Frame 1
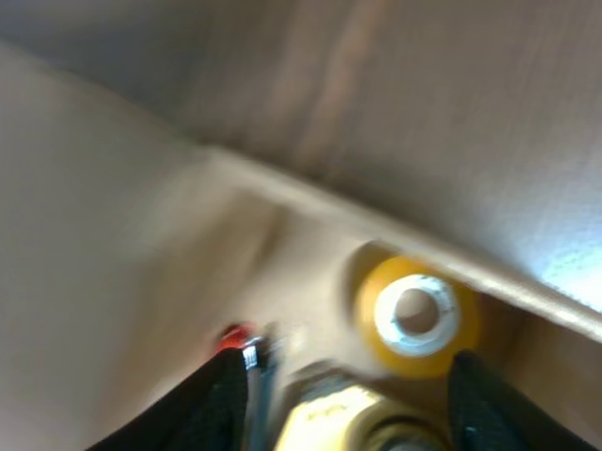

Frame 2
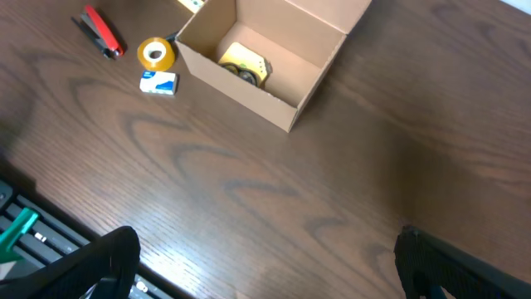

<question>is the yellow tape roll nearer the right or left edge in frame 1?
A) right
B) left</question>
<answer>A</answer>
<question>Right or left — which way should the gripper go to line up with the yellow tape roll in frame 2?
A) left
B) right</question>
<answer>A</answer>
